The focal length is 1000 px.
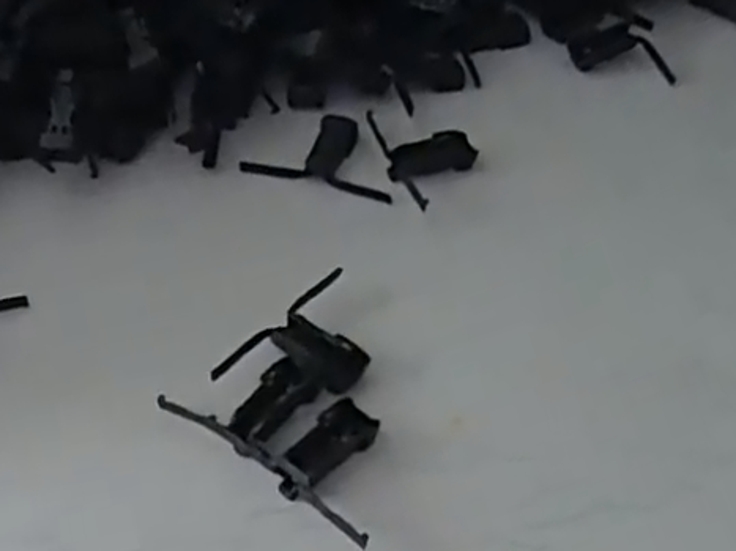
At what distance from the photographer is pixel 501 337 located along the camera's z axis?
0.463 meters

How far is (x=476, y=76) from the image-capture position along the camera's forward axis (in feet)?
2.000

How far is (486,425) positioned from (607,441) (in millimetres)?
51

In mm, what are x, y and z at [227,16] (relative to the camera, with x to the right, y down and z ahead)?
(-80, -148, 570)

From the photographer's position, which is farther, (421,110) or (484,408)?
(421,110)

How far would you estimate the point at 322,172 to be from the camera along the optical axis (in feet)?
1.774

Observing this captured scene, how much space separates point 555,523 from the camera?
0.398 meters

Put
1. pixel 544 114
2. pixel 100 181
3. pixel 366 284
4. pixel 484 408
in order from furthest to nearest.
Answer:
pixel 544 114 → pixel 100 181 → pixel 366 284 → pixel 484 408

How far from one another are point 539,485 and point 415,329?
94mm

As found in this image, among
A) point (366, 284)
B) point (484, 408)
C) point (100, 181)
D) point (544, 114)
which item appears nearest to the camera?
point (484, 408)

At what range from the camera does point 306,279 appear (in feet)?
1.568

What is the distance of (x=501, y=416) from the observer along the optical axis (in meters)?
0.430

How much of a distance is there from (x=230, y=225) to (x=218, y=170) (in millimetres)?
43

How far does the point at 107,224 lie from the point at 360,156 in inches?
5.53

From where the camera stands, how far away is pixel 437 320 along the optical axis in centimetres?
46.7

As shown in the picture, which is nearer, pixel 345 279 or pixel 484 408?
pixel 484 408

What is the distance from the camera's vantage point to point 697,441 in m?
0.431

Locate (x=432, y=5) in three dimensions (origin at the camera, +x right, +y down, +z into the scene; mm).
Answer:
(39, -164, 610)

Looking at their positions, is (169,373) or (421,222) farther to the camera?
(421,222)

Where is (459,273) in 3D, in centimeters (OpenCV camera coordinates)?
(4.5, -0.1, 49.4)

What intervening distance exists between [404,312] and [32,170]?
222mm

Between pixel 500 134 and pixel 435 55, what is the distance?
71mm

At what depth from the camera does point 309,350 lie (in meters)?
0.444
